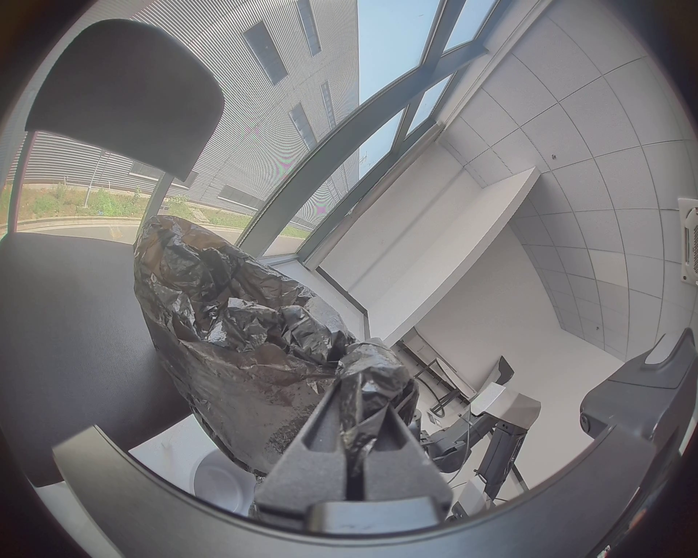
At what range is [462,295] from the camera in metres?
2.60

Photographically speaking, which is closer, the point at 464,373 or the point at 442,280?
the point at 442,280

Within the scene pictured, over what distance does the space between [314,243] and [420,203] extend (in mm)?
1662

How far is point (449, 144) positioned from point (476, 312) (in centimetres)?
258.8

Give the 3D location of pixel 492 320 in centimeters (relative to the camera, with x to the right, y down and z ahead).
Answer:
(231.2, 66.4, 257.5)

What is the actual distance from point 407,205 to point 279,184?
210.8 cm

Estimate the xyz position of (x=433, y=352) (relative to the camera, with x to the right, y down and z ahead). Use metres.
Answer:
(1.338, 1.158, 2.761)

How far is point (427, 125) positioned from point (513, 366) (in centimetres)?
425.1

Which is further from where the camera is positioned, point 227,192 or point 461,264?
point 461,264

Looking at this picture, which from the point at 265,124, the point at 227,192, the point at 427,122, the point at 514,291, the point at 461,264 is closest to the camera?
the point at 265,124

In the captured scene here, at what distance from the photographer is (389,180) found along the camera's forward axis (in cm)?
236.2

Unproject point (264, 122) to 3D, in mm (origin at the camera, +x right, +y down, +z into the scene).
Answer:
(-339, -623, 567)

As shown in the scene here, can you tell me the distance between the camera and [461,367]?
8.893ft

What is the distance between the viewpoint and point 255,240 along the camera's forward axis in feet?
3.59

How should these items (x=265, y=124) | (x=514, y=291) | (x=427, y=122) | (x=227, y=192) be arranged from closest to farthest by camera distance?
(x=265, y=124), (x=227, y=192), (x=427, y=122), (x=514, y=291)

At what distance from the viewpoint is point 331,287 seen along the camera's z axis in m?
2.88

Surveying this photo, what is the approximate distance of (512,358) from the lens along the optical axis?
2.57m

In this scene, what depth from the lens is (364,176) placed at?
2.36 m

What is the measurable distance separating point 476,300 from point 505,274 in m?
0.67

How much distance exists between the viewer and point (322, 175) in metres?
1.02

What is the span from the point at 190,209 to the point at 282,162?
529mm

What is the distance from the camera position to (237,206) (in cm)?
85.7

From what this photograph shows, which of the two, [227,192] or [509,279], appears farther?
[509,279]
